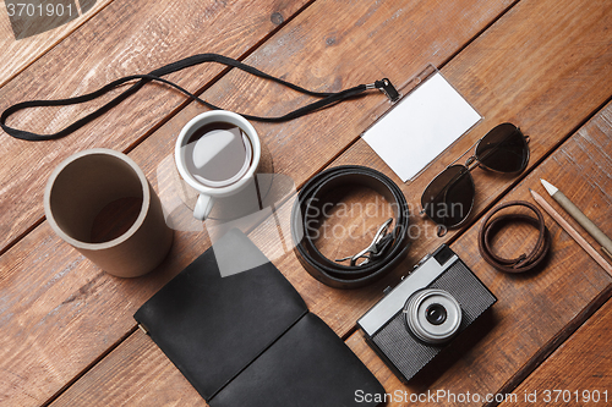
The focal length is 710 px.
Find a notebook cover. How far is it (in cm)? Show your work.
Location: (252, 337)
Endpoints: (159, 291), (375, 403)
Apparent span = √((375 − 159)² + (403 − 291)²) = 243 px
Physical span ≈ 20.9 cm
Distance from the camera = focal length × physical span / apparent span = 710 × 20.9 / 243 = 61.1 cm
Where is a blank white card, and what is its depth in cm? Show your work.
Location: (421, 127)
Endpoints: (382, 158), (460, 95)
Apparent span = √((460 − 382)² + (158 − 95)²) = 100 px
Physical span ≈ 9.1 cm
Distance from the camera = focal length × physical span / apparent span = 710 × 9.1 / 100 = 64.6 cm
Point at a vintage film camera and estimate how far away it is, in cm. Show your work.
Location: (425, 312)
Endpoints: (380, 356), (469, 269)
Apparent span = √((469 − 380)² + (356 − 269)²) = 124 px
Physical span ≈ 10.5 cm
Distance from the camera = focal length × physical span / apparent span = 710 × 10.5 / 124 = 60.1 cm
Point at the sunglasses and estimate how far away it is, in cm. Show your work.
Location: (460, 181)
Endpoints: (429, 216), (520, 131)
Apparent span = √((520 − 429)² + (216 − 131)²) = 125 px
Physical span ≈ 11.3 cm
Distance from the camera = focal length × physical span / apparent span = 710 × 11.3 / 125 = 64.2 cm
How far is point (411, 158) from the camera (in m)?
0.642
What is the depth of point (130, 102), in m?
0.651
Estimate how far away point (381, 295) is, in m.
0.624
